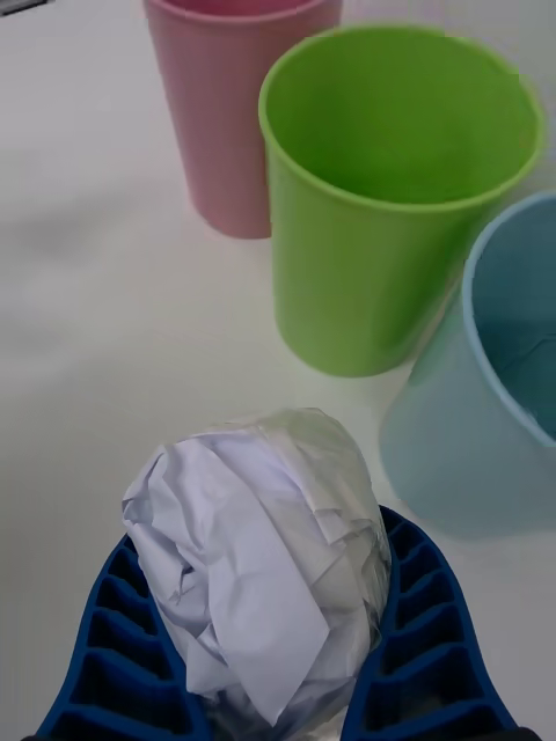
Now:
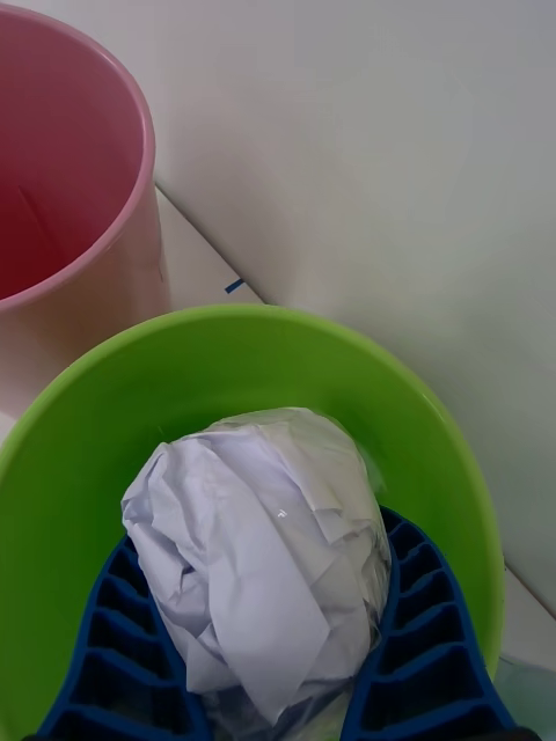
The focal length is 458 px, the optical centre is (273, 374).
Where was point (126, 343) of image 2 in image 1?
[337, 37]
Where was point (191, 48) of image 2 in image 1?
out of view
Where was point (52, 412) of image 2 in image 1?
[298, 62]
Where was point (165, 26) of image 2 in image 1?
out of view
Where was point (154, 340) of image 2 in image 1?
[350, 43]
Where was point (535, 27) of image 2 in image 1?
out of view
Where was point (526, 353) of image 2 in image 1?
out of view
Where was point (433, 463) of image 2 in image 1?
[504, 118]
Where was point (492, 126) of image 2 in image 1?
out of view
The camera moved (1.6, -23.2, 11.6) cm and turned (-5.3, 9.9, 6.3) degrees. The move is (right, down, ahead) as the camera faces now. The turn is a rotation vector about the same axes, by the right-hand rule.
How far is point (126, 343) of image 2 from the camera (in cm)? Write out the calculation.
In image 1: (337, 37)
Lens distortion: too large to triangulate
Depth ~ 15.2 cm
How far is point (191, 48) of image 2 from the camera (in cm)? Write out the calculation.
In image 1: out of view, so can't triangulate
Depth ~ 28.3 cm
